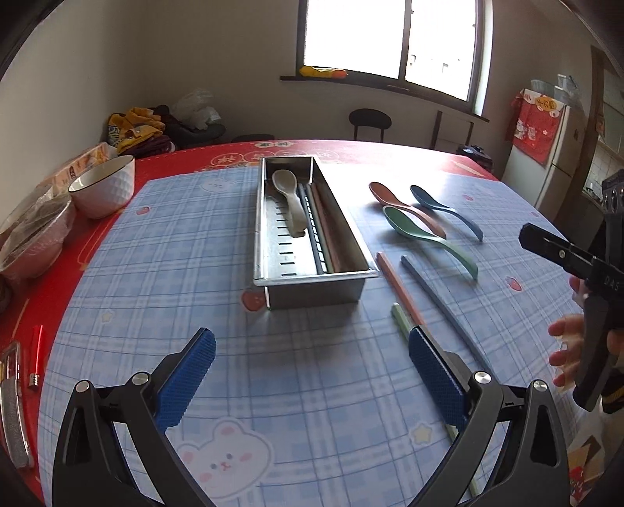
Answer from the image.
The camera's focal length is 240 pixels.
Could you estimate how far the white spoon @ 291,203 is from the camera?
0.295 meters.
Would you say the surface at 395,208 or the surface at 478,119 is farther from the camera?
The surface at 478,119.
distance camera the surface at 279,263
0.243 meters.
The surface at 311,264: more than 0.5 meters from the lens or not? Return a boolean.
False
Say the depth of the surface at 129,246.
0.251 meters.
